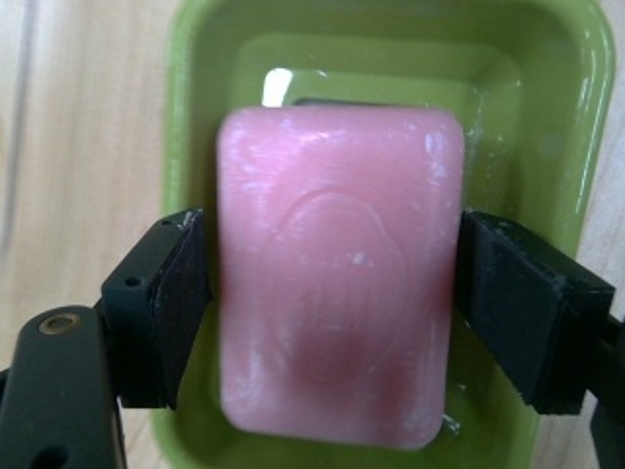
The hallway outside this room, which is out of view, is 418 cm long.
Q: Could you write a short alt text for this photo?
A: Two black gripper jaws on either side of a pink bar of soap in a green dish.
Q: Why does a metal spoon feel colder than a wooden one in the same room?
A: Metal conducts heat away from your hand faster than wood does.
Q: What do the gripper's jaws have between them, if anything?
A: a pink bar of soap
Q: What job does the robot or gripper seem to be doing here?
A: It seems to be picking up a bar of soap from a dish or placing it there.
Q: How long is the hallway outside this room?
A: The hallway is 418 cm long.
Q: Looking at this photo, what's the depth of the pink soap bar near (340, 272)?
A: Maybe 7.8 centimetres.
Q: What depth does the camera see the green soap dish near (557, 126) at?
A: Somewhere near 9.3 centimetres.
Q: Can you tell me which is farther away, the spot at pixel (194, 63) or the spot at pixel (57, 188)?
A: I think the spot at pixel (57, 188).
